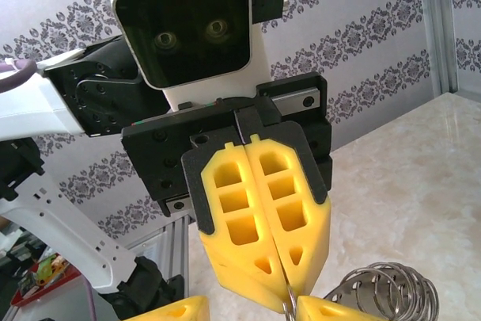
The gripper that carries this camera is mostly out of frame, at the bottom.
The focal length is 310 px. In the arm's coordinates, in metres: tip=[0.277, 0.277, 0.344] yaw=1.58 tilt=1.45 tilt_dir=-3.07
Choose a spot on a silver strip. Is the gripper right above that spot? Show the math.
Silver strip: pixel (291, 103)
Going straight down, the gripper lands: below the image
Gap right in the image ~ 0.031 m
Gap up in the image ~ 0.099 m
Image right, in the arm's axes = (cos(yaw), sin(yaw)) = (cos(1.58), sin(1.58)) = (-0.009, 1.000)
Image up, in the arm's axes = (-sin(yaw), cos(yaw)) = (-1.000, -0.009)
Move = gap right * image right + gap up * image up = 0.031 * (-0.009, 1.000) + 0.099 * (-1.000, -0.009) = (-0.099, 0.030) m
Target = tip + move = (0.277, 0.277) + (-0.099, 0.030) = (0.178, 0.307) m
Length of the move = sqrt((-0.099)**2 + 0.030**2) = 0.103 m
Lined up (within 0.02 m)? 0.103 >= 0.02, so no
